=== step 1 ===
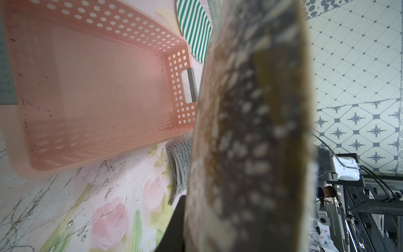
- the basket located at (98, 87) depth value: 249 mm
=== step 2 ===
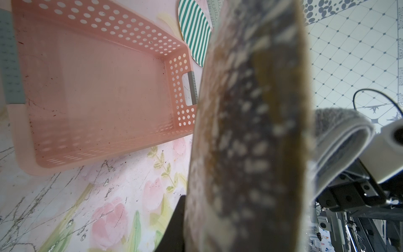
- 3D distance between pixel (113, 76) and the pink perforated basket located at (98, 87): 38 mm
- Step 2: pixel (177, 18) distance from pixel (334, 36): 598 mm
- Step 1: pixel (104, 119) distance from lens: 252 mm
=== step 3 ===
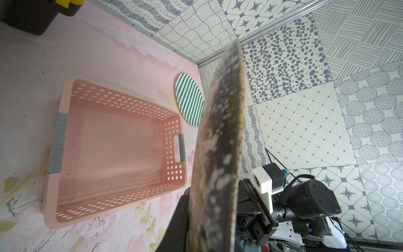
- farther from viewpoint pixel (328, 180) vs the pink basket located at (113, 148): pixel (328, 180)
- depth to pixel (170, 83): 598 mm
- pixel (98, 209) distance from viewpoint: 231 mm
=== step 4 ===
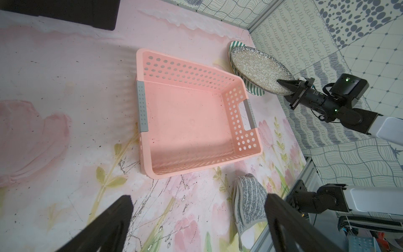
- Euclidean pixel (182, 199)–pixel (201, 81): 269 mm
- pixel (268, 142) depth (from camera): 539 mm
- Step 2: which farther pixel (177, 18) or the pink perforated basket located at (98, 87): pixel (177, 18)
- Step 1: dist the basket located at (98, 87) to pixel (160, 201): 259 mm
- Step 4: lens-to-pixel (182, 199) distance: 292 mm
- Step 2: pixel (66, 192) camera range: 206 mm
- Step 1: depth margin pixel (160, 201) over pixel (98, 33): 75 mm
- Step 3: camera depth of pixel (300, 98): 688 mm
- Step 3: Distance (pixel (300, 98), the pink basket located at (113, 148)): 797 mm
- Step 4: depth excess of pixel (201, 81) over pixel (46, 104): 159 mm
